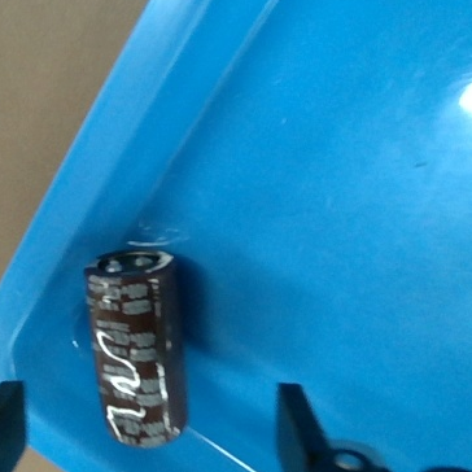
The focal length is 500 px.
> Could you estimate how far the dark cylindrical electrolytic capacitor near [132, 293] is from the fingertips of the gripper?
0.045 metres
